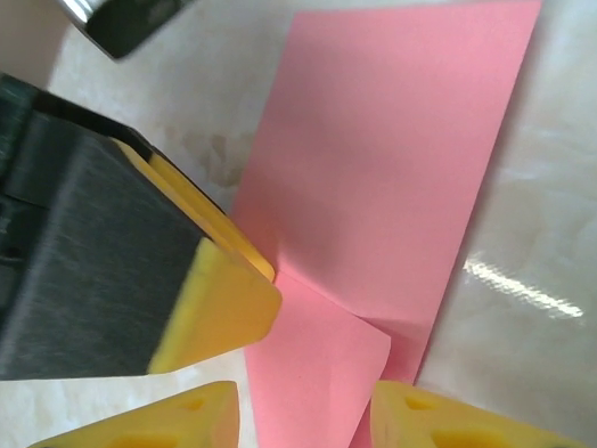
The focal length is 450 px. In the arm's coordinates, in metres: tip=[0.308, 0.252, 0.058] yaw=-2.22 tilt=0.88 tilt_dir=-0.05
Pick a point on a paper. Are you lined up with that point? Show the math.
Paper: at (387, 103)
Spot straight below the gripper: (397, 383)
Error right in the picture ≈ 0.004 m
Error up in the picture ≈ 0.089 m
Picture right, in the arm's axes = (cos(yaw), sin(yaw)) = (cos(-2.22), sin(-2.22)) = (-0.605, -0.797)
Picture up, in the arm's axes = (-sin(yaw), cos(yaw)) = (0.797, -0.605)
Move = error right × picture right + error up × picture up = 0.004 × (-0.605, -0.797) + 0.089 × (0.797, -0.605) = (0.069, -0.057) m
Target = tip + move = (0.308, 0.252) + (0.069, -0.057) = (0.377, 0.195) m
Distance to move = √(0.069² + (-0.057)²) = 0.089 m
Lined up (within 0.02 m)? 0.089 ≥ 0.02, so no
